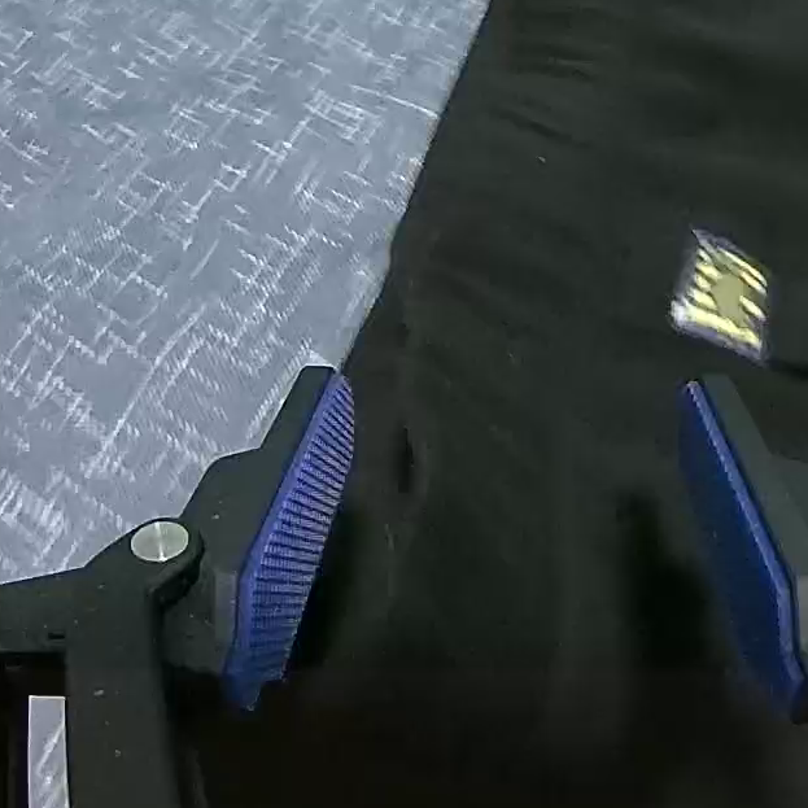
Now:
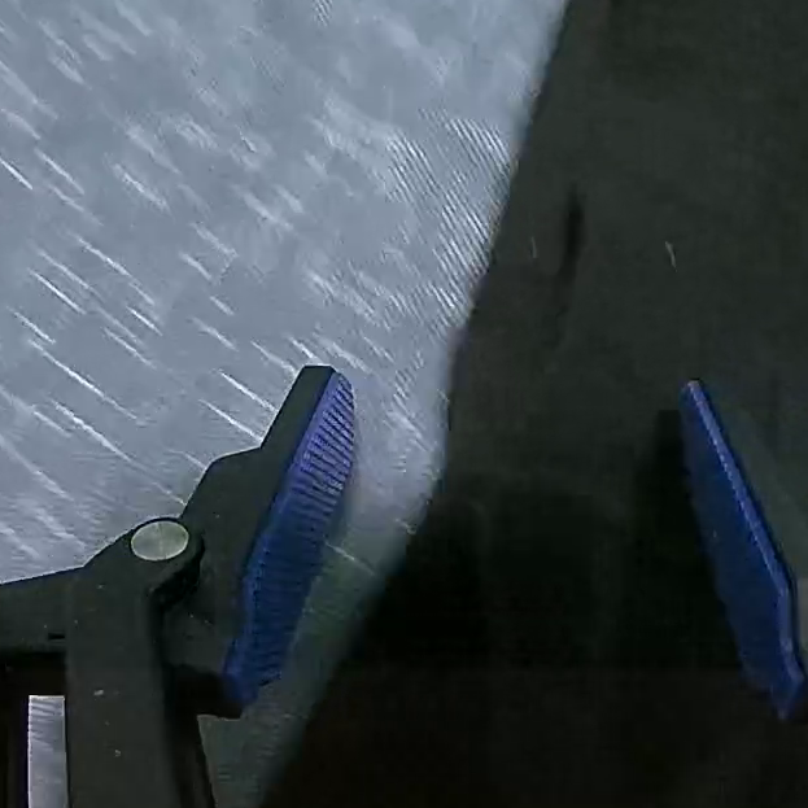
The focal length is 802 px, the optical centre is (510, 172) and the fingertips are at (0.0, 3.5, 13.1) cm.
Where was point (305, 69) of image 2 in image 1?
[294, 72]
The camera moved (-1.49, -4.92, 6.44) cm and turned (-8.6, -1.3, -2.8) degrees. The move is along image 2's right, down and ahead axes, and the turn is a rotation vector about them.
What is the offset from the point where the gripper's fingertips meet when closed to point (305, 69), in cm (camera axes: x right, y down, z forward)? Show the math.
Same point in image 1: (294, 72)
Lens distortion: small
Without the rotation = (294, 72) rotated by (8.6, 1.3, 2.8) degrees = (315, -63)
Parallax in y = -63 - 69 = -132 px
Pixels from centre = -63 - 172 = -235 px
Depth = (focal length · move down - pixels from centre · move ahead) / parallax = (802 · (-4.92) - (-235) · 6.44) / (-132) = (-3945.84 - (-1513.4)) / (-132) = -2432.44 / (-132) = 18.4 cm
Right of the camera ≈ -4.9 cm
Down from the camera ≈ -2.5 cm
Offset = (right, down, depth) - fingertips = (-4.9, -2.5, 18.4) - (0.0, 3.5, 13.1) = (-4.9, -6.0, 5.3) cm
Would the fingertips close on that exact spot? no
